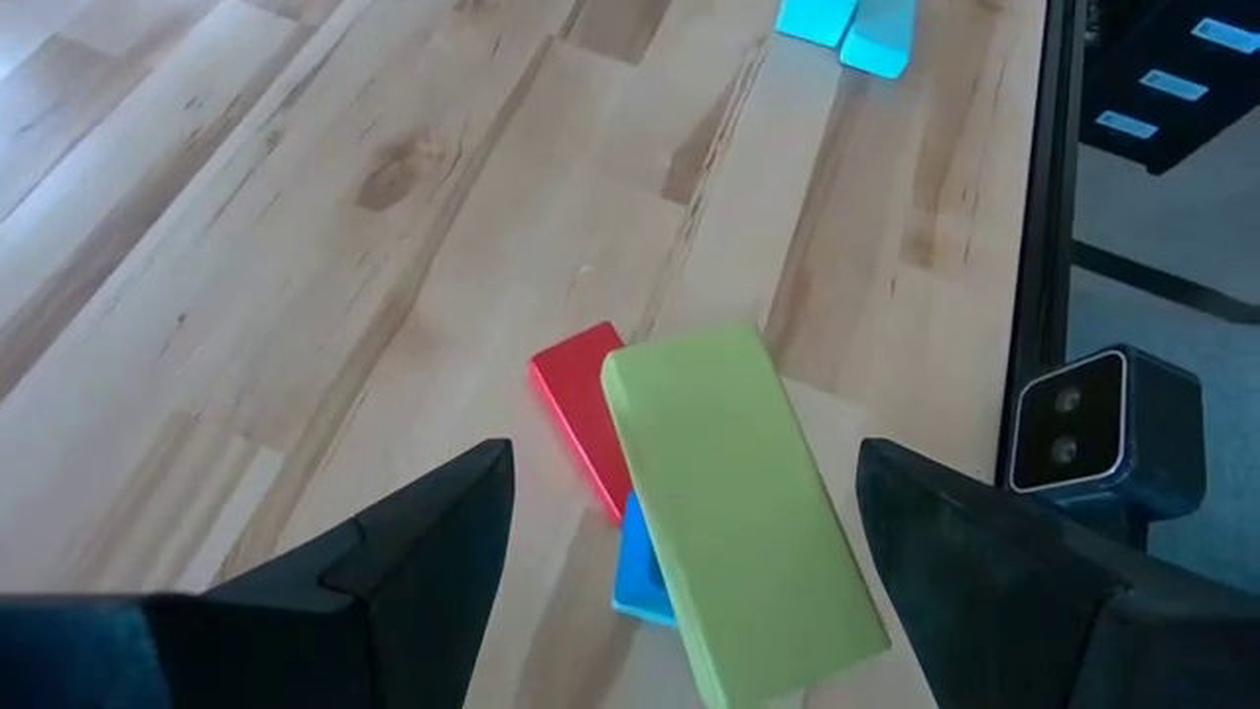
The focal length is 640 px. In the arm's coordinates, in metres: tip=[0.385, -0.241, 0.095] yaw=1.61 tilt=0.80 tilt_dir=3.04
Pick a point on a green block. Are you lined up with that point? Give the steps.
Green block: at (776, 613)
Where the gripper would land if lowered vertically: (693, 471)
Gap right in the picture ≈ 0.012 m
Gap up in the picture ≈ -0.022 m
Picture right, in the arm's axes = (cos(yaw), sin(yaw)) = (cos(1.61), sin(1.61)) = (-0.039, 0.999)
Picture up, in the arm's axes = (-sin(yaw), cos(yaw)) = (-0.999, -0.039)
Move = gap right × picture right + gap up × picture up = 0.012 × (-0.039, 0.999) + (-0.022) × (-0.999, -0.039) = (0.022, 0.013) m
Goal = tip + move = (0.385, -0.241) + (0.022, 0.013) = (0.407, -0.228) m
Distance to move = √(0.022² + 0.013²) = 0.026 m
Lined up (within 0.02 m)? 0.026 ≥ 0.02, so no
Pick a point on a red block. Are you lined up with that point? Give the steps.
Red block: at (566, 365)
Where the gripper would land if lowered vertically: (693, 471)
Gap right in the picture ≈ -0.022 m
Gap up in the picture ≈ 0.059 m
Picture right, in the arm's axes = (cos(yaw), sin(yaw)) = (cos(1.61), sin(1.61)) = (-0.039, 0.999)
Picture up, in the arm's axes = (-sin(yaw), cos(yaw)) = (-0.999, -0.039)
Move = gap right × picture right + gap up × picture up = -0.022 × (-0.039, 0.999) + 0.059 × (-0.999, -0.039) = (-0.058, -0.024) m
Goal = tip + move = (0.385, -0.241) + (-0.058, -0.024) = (0.327, -0.265) m
Distance to move = √((-0.058)² + (-0.024)²) = 0.063 m
Lined up (within 0.02 m)? 0.063 ≥ 0.02, so no
